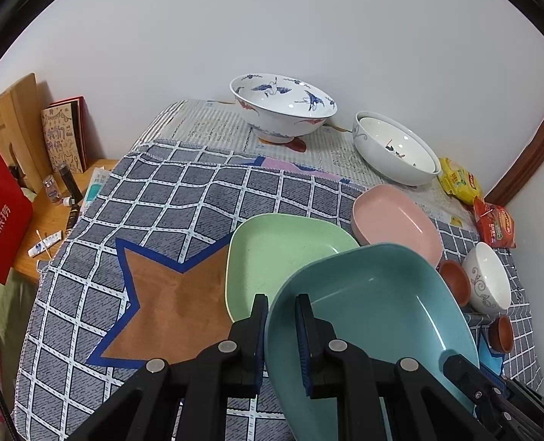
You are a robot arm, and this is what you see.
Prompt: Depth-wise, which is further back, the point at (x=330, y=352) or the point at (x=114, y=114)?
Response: point at (x=114, y=114)

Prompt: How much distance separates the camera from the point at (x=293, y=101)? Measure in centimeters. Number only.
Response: 42.3

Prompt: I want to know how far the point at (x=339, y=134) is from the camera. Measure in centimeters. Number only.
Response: 46.8

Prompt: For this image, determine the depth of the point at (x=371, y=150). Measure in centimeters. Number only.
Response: 35.7

